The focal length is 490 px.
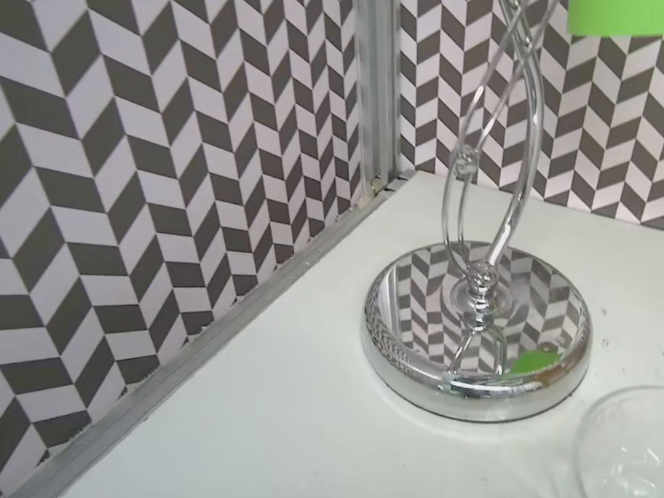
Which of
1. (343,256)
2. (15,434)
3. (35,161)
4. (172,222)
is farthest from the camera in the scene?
(343,256)

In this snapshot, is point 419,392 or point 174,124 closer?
point 419,392

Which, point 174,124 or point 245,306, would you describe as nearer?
point 174,124

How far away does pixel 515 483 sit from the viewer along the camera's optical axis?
0.739 feet

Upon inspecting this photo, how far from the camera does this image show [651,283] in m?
0.341

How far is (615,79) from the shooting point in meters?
0.388

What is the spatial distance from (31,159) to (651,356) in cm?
36.4

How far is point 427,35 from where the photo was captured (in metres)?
0.468

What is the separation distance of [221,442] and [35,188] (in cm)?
15.2

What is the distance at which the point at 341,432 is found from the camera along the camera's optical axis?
265 millimetres

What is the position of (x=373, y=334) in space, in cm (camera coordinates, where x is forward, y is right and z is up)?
(29.9, 2.8, -5.0)

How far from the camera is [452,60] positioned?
46.5cm

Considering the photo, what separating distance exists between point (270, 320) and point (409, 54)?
28.9 cm

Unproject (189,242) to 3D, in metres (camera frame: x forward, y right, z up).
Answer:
(0.381, -0.093, 0.003)

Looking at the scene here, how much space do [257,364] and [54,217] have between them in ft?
0.419

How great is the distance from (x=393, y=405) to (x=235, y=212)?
0.202 metres

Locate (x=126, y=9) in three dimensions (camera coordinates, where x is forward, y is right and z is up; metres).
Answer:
(0.305, -0.104, 0.120)

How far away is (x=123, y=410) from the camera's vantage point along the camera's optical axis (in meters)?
0.354

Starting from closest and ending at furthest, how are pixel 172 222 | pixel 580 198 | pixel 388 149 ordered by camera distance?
pixel 172 222 < pixel 580 198 < pixel 388 149

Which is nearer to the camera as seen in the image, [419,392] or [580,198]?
[419,392]

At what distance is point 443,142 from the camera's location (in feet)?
1.669

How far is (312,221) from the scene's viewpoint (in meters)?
0.494

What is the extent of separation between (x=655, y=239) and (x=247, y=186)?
35.9 centimetres
